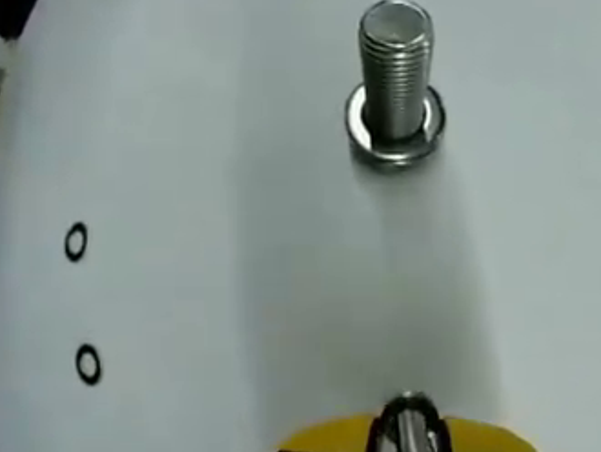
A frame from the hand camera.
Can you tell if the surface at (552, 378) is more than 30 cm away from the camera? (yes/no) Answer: no
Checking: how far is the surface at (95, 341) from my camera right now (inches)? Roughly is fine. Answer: 6 in
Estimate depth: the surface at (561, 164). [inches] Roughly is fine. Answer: 5 in
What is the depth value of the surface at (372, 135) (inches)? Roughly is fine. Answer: 5 in
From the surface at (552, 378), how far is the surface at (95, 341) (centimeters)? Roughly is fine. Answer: 19 cm
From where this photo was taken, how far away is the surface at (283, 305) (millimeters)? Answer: 139 mm
